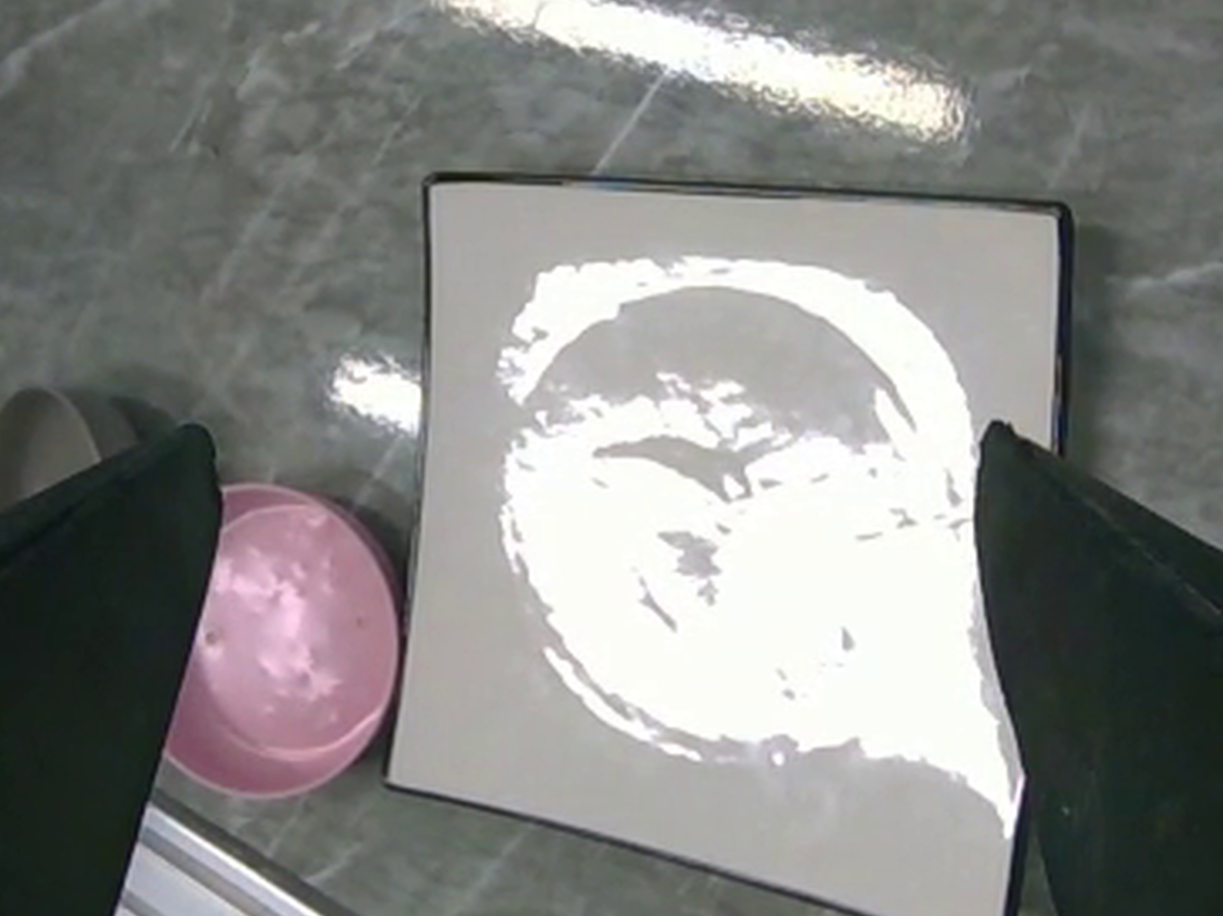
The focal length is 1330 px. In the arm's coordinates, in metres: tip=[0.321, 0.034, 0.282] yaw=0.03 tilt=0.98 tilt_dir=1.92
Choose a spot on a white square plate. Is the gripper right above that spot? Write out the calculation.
White square plate: at (695, 614)
Going straight down, the gripper lands at: (1006, 386)
Offset right in the picture ≈ -0.098 m
Offset up in the picture ≈ -0.074 m
Picture right, in the arm's axes = (cos(yaw), sin(yaw)) = (cos(0.03), sin(0.03)) = (1.000, 0.030)
Picture up, in the arm's axes = (-sin(yaw), cos(yaw)) = (-0.030, 1.000)
Move = offset right × picture right + offset up × picture up = -0.098 × (1.000, 0.030) + (-0.074) × (-0.030, 1.000) = (-0.096, -0.077) m
Goal = tip + move = (0.321, 0.034) + (-0.096, -0.077) = (0.225, -0.043) m
Length of the move = √((-0.096)² + (-0.077)²) = 0.123 m
Lined up (within 0.02 m)? 0.123 ≥ 0.02, so no
